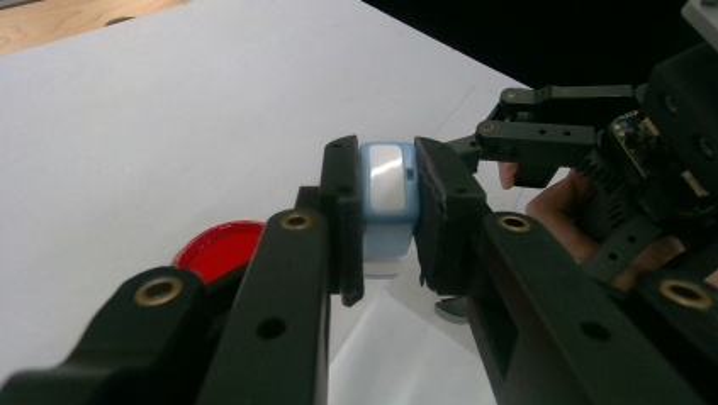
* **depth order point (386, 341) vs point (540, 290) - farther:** point (386, 341)
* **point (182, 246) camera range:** 21.8 cm
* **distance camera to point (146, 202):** 23.0 cm
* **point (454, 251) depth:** 8.9 cm
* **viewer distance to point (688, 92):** 12.7 cm
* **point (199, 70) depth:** 32.0 cm
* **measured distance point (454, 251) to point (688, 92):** 11.1 cm
